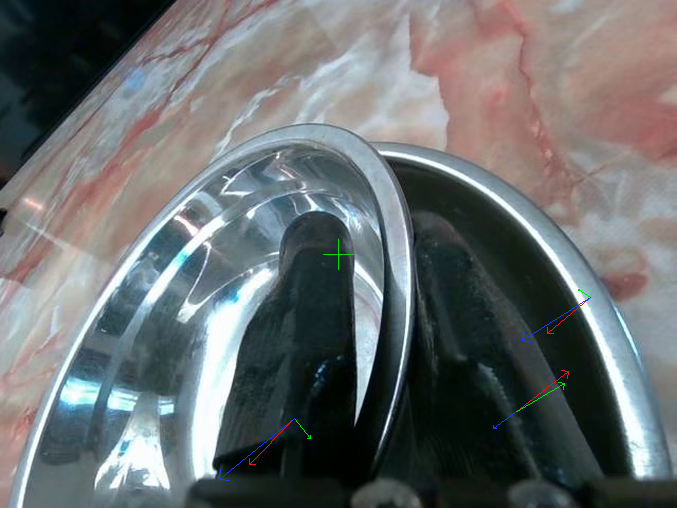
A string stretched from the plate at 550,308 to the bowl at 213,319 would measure 12.2 centimeters.
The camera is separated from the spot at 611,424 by 7.6 centimeters.
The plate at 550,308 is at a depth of 9.4 centimeters.
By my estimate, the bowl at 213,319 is 16.8 centimeters from the camera.
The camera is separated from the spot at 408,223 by 8.7 centimeters.
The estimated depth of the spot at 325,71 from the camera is 26.9 centimeters.
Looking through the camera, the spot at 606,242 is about 11.7 centimeters away.
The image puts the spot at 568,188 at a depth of 13.2 centimeters.
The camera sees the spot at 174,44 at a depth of 54.7 centimeters.
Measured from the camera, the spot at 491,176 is 12.7 centimeters away.
